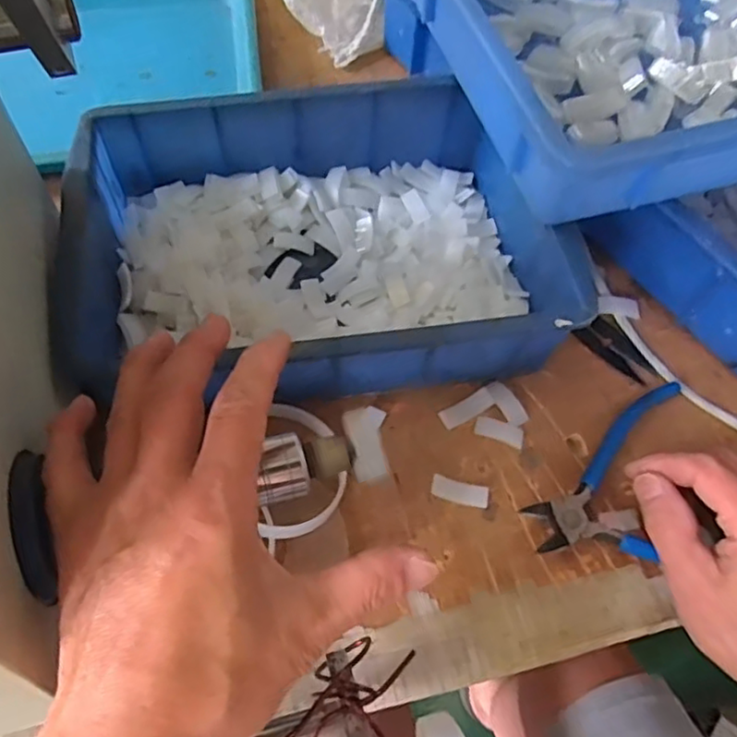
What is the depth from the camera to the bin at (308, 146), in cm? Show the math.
Edges: (49, 293), (584, 241)
Real size parallel to the image plane ~ 34.5 cm
Size in the image = sqrt((584 - 49)**2 + (293 - 241)**2) = 538 px
Focal length ~ 630 px
Distance = focal length * real size / size in the image = 630 * 34.5 / 538 = 40.4 cm
